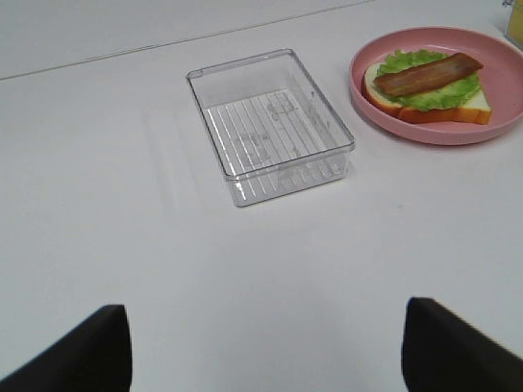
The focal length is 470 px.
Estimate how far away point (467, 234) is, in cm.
44.0
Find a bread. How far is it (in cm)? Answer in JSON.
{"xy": [475, 110], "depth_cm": 52.3}
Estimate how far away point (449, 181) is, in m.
0.48
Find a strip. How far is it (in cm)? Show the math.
Location: (426, 77)
Edges: (381, 90), (478, 61)
Size in pixels = √((478 − 381)² + (90 − 61)²) = 101 px
Actual size ≈ 12.3 cm
Distance = focal length × actual size / size in pixels = 470 × 12.3 / 101 = 57.2 cm
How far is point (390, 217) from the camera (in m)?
0.46
